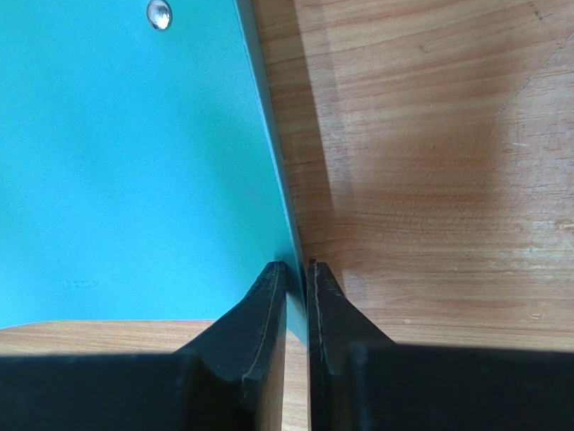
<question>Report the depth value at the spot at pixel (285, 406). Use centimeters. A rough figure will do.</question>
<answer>19</answer>
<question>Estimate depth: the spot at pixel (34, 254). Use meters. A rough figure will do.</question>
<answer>0.21</answer>
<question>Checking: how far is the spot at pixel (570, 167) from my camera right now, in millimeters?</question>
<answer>119</answer>
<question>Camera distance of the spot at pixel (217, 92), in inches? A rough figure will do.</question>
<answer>6</answer>
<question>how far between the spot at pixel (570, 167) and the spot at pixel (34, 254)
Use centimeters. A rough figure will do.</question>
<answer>21</answer>
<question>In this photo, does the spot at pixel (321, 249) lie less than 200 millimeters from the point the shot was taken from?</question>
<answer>Yes</answer>
